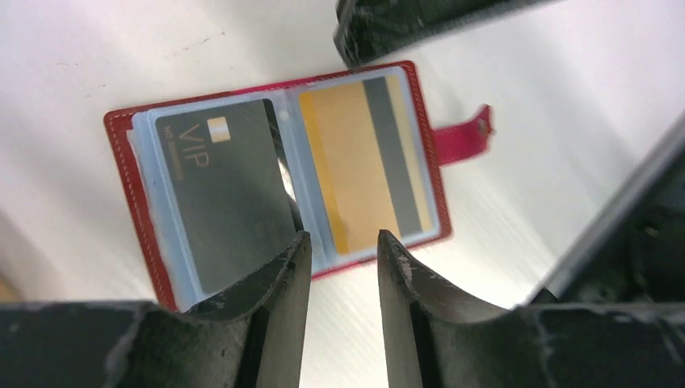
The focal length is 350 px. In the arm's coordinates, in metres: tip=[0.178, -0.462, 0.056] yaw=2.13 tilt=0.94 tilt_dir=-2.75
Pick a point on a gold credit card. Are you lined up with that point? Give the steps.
Gold credit card: at (358, 125)
Spot straight below the gripper: (330, 234)
Offset right in the image: about 0.013 m
Offset up in the image: about 0.055 m
Image right, in the arm's axes = (cos(yaw), sin(yaw)) = (cos(2.13), sin(2.13)) = (-0.531, 0.848)
Image up, in the arm's axes = (-sin(yaw), cos(yaw)) = (-0.848, -0.531)
Move = offset right * image right + offset up * image up = 0.013 * (-0.531, 0.848) + 0.055 * (-0.848, -0.531) = (-0.054, -0.018) m
Goal = tip + move = (0.178, -0.462) + (-0.054, -0.018) = (0.124, -0.480) m
Distance to move = sqrt((-0.054)^2 + (-0.018)^2) = 0.057 m
Lined up (within 0.02 m)? 0.057 >= 0.02, so no
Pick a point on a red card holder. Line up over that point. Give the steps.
Red card holder: at (452, 143)
Spot straight below the gripper: (330, 234)
Offset right in the image: about 0.073 m
Offset up in the image: about 0.051 m
Image right, in the arm's axes = (cos(yaw), sin(yaw)) = (cos(2.13), sin(2.13)) = (-0.531, 0.848)
Image up, in the arm's axes = (-sin(yaw), cos(yaw)) = (-0.848, -0.531)
Move = offset right * image right + offset up * image up = 0.073 * (-0.531, 0.848) + 0.051 * (-0.848, -0.531) = (-0.082, 0.035) m
Goal = tip + move = (0.178, -0.462) + (-0.082, 0.035) = (0.096, -0.427) m
Distance to move = sqrt((-0.082)^2 + 0.035^2) = 0.089 m
Already lined up (within 0.02 m)? 0.089 >= 0.02, so no
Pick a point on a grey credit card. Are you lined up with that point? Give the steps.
Grey credit card: at (222, 145)
Spot straight below the gripper: (330, 234)
Offset right in the image: about -0.053 m
Offset up in the image: about 0.042 m
Image right, in the arm's axes = (cos(yaw), sin(yaw)) = (cos(2.13), sin(2.13)) = (-0.531, 0.848)
Image up, in the arm's axes = (-sin(yaw), cos(yaw)) = (-0.848, -0.531)
Move = offset right * image right + offset up * image up = -0.053 * (-0.531, 0.848) + 0.042 * (-0.848, -0.531) = (-0.007, -0.067) m
Goal = tip + move = (0.178, -0.462) + (-0.007, -0.067) = (0.171, -0.529) m
Distance to move = sqrt((-0.007)^2 + (-0.067)^2) = 0.067 m
Lined up (within 0.02 m)? 0.067 >= 0.02, so no
